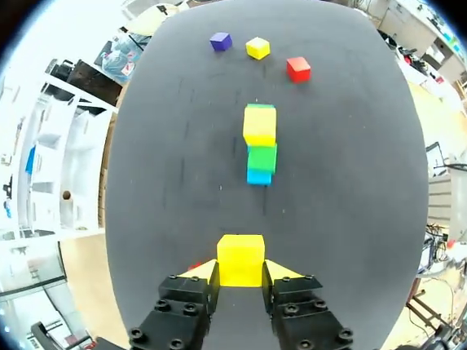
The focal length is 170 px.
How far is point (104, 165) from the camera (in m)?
1.19
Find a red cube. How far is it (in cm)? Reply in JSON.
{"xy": [298, 67], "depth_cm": 19.8}
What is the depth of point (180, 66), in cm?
27.2
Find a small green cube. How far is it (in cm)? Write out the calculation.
Position in the image: (262, 157)
Edge pixels: (248, 158), (275, 158)
Size in the image = 275 - 248 = 27 px
True size ≈ 3.0 cm
Depth = focal length · true size / size in the image = 170 · 3.0 / 27 = 18.9 cm
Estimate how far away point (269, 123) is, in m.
0.15
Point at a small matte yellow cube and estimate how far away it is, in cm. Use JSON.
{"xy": [260, 119], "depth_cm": 15.1}
